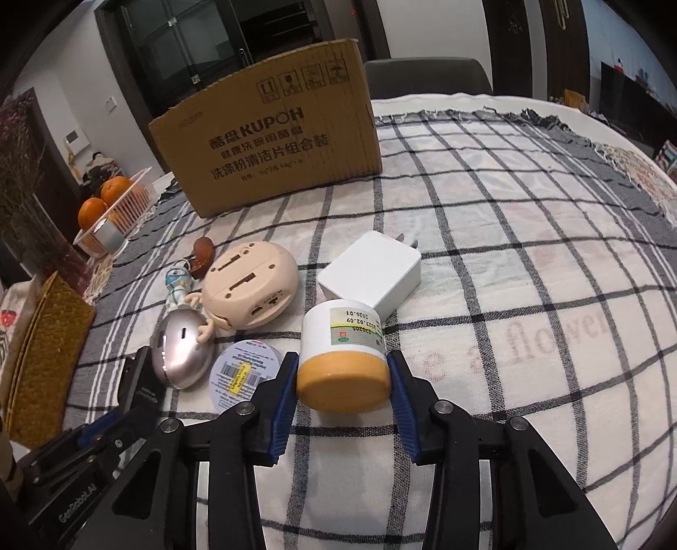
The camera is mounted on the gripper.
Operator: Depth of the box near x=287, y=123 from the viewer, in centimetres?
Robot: Depth: 20.7 centimetres.
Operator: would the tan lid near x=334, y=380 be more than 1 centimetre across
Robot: Yes
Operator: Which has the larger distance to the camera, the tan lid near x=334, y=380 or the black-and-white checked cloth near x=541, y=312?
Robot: Probably the black-and-white checked cloth.
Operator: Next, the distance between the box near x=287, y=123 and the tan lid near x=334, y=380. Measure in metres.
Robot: My estimate is 0.230 metres.
